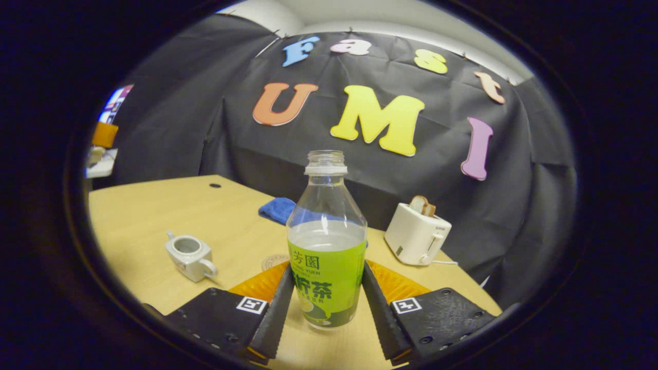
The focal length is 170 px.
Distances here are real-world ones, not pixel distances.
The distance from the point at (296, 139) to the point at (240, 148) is 34.3 cm.
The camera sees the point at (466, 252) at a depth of 57.9 cm.
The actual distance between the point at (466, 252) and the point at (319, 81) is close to 123.4 cm.
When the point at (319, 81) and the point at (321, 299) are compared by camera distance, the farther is the point at (319, 81).
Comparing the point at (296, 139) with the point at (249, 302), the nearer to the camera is the point at (249, 302).
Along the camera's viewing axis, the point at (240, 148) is 81.9 cm out.
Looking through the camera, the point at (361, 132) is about 66.1 cm away.
